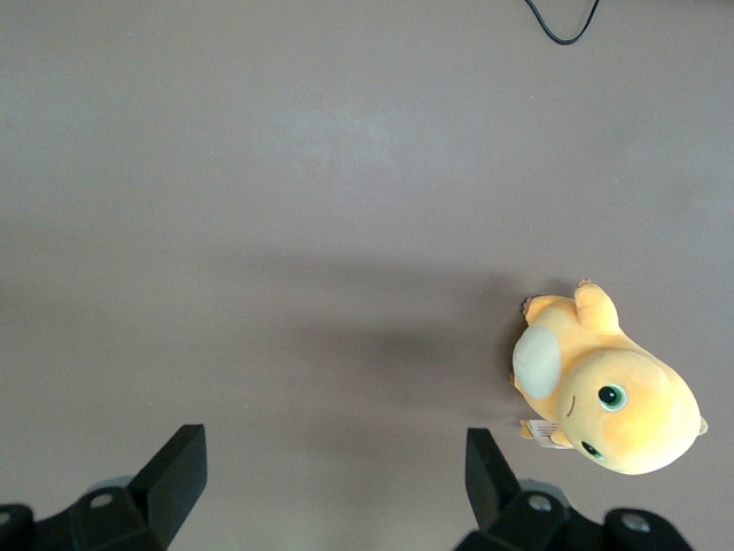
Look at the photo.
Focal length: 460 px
<question>Guess how far pixel (321,530) is from the lens.</question>
<answer>649 millimetres.</answer>
<question>Give me the range from the camera to pixel (384,146).</question>
<answer>543 millimetres.</answer>
<question>Pixel (297,519) or pixel (577,138), farther from camera?</question>
<answer>Pixel (297,519).</answer>
<question>How far does pixel (274,216) lie from the point of view of this shot?</question>
<answer>559 millimetres.</answer>
